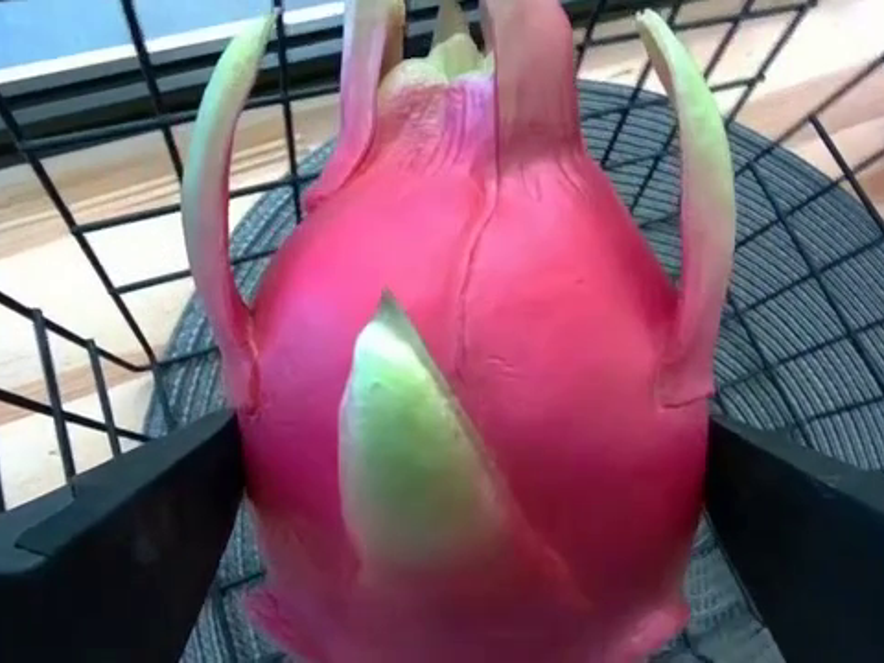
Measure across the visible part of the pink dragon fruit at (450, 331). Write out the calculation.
True size ≈ 7.4 cm
Opposite edges: (214, 331), (717, 331)
Size in pixels = 717 − 214 = 503 px
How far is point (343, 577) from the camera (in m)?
0.089
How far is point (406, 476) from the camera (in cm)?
7.7
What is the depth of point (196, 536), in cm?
8.5
